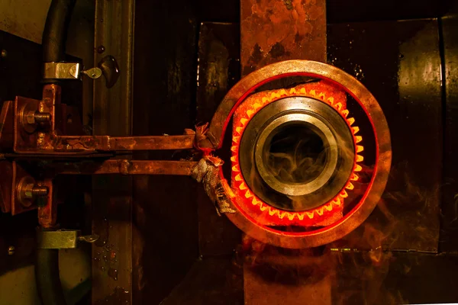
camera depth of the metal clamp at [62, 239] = 442 mm
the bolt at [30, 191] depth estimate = 423 mm
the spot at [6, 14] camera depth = 454 mm
